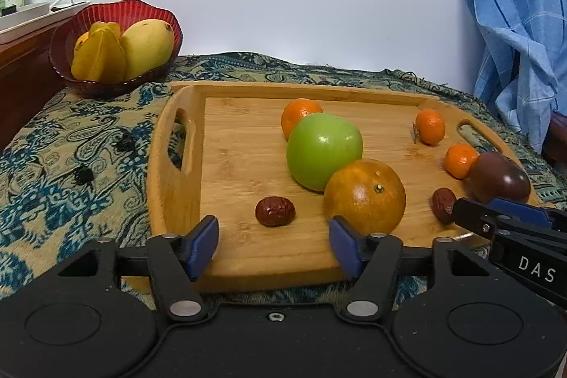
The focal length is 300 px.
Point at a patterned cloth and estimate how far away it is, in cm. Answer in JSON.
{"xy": [35, 204], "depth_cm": 19.5}
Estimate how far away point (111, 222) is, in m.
0.193
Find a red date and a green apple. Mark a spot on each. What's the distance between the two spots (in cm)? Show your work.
Red date: pixel (273, 211), depth ≈ 19.3 cm
Green apple: pixel (323, 142), depth ≈ 21.3 cm
Difference across the image ≈ 5.7 cm
Depth difference = 21.3 - 19.3 = 2.0 cm
Distance = √(difference across the image² + depth difference²) = √(5.7² + 2.0²) = 6.0 cm
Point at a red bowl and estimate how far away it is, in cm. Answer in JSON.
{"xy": [125, 12], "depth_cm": 46.1}
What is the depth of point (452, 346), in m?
0.042
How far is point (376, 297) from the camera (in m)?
0.064
